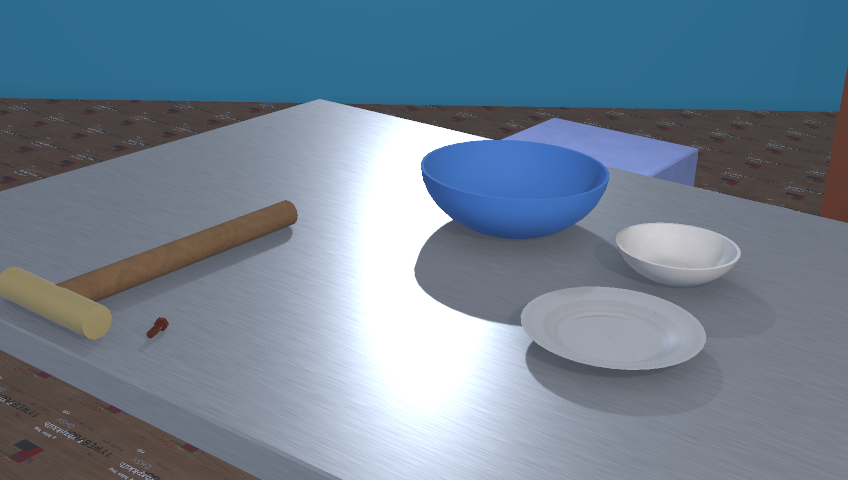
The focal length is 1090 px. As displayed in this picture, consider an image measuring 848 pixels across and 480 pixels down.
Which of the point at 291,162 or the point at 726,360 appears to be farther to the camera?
the point at 291,162

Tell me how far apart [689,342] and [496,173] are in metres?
0.37

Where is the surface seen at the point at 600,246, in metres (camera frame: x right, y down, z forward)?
(0.168, 0.006, 1.031)

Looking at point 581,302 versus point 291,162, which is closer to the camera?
point 581,302

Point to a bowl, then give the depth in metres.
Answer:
[677,253], 1.003 metres

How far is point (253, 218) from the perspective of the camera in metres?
1.00

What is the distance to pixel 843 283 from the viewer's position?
0.97 metres

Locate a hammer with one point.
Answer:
[133, 271]

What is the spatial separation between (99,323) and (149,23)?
142.47 inches

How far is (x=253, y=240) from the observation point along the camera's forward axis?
1.01m

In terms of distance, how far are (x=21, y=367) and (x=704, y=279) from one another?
70.95 inches

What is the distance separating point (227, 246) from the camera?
975 mm

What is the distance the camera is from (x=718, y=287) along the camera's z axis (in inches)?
37.51

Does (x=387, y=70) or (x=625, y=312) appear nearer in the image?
(x=625, y=312)

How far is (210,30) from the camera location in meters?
4.25

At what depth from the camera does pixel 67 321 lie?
2.689ft

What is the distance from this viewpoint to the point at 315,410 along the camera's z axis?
2.427ft

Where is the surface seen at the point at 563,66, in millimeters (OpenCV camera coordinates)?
(566, -704, 4403)
